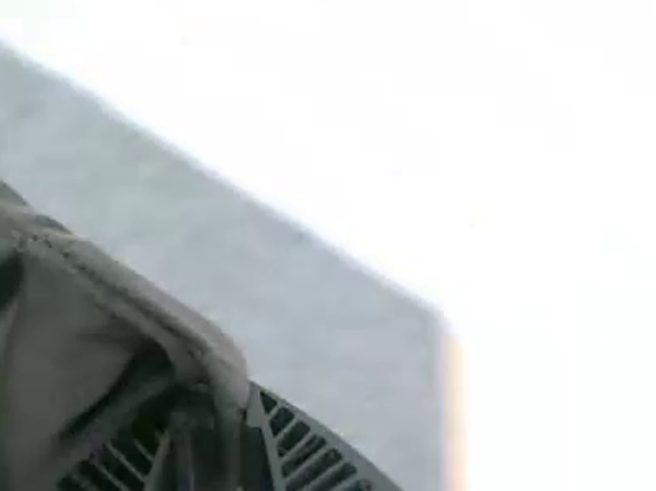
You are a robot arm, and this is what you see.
Between the surface at <153, 437> and the surface at <523, 306>, the one that comes first in depth is the surface at <153, 437>.
The camera is separated from the surface at <119, 490> by 9.8 cm.
Ranking the surface at <627, 311> and the surface at <207, 82> by depth, the farther comes out as the surface at <627, 311>.
The estimated depth of the surface at <484, 248> from the camera is 70.0 cm.
The surface at <523, 306> and the surface at <627, 311> sit about 9.8 cm from each other.
Seen from the camera, the surface at <329, 146> lies at a depth of 59.7 cm.
